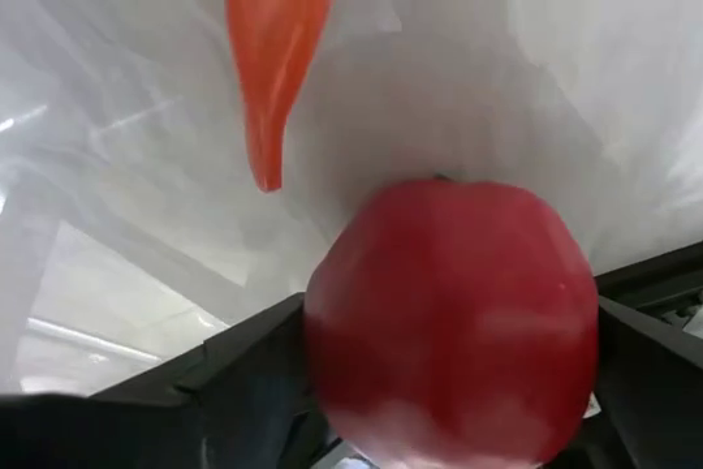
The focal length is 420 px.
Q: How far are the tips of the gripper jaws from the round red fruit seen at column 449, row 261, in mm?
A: The round red fruit seen at column 449, row 261 is 33 mm away.
